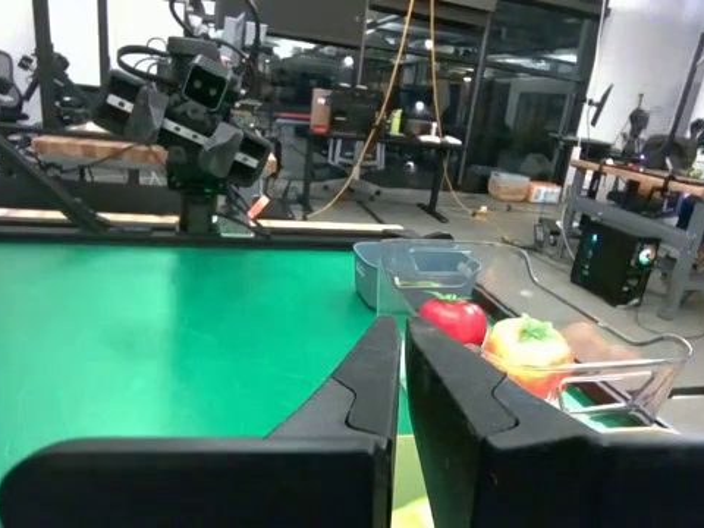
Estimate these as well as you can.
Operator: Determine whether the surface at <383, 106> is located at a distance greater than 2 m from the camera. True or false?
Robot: true
